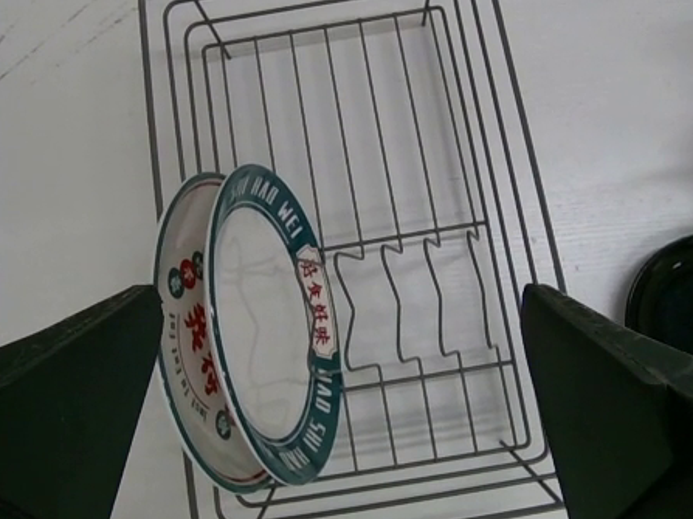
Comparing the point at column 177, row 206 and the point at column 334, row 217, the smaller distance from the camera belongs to the point at column 177, row 206.
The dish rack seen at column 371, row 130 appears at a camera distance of fifty-one centimetres.
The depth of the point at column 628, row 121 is fifty centimetres.
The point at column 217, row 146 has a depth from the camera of fifty-one centimetres.
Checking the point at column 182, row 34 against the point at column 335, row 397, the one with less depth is the point at column 335, row 397.
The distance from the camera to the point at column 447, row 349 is forty-eight centimetres.
